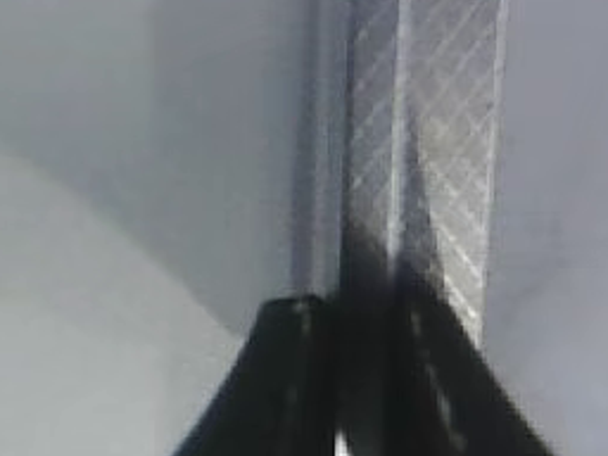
The camera is separated from the spot at pixel column 191, row 283 by 0.131 metres.
The 3D distance between the spot at pixel column 181, row 267 and the spot at pixel column 416, row 138 comes to 0.030 metres.
The camera is separated from the spot at pixel column 440, row 22 by 0.116 metres.
The distance from the camera to the spot at pixel column 416, row 138 is 0.121 metres.
The spot at pixel column 143, row 153 has a depth from the camera of 0.123 metres.
